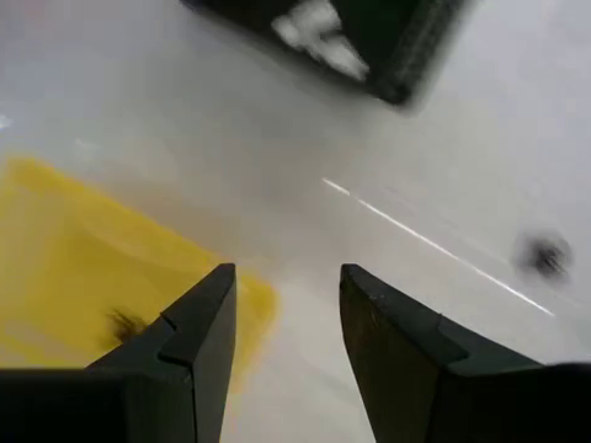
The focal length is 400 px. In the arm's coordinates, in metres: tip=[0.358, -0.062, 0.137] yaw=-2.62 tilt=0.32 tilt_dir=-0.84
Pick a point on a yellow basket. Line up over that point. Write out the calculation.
Yellow basket: at (70, 265)
Going straight down, the gripper lands at: (291, 239)
Error right in the image ≈ -0.138 m
Error up in the image ≈ -0.017 m
Image right, in the arm's axes = (cos(yaw), sin(yaw)) = (cos(-2.62), sin(-2.62)) = (-0.867, -0.498)
Image up, in the arm's axes = (-sin(yaw), cos(yaw)) = (0.498, -0.867)
Move = error right * image right + error up * image up = -0.138 * (-0.867, -0.498) + (-0.017) * (0.498, -0.867) = (0.111, 0.083) m
New position = tip + move = (0.358, -0.062) + (0.111, 0.083) = (0.469, 0.021) m
Distance to move = sqrt(0.111^2 + 0.083^2) = 0.139 m
Lined up to begin with (within 0.02 m)? 0.139 >= 0.02, so no
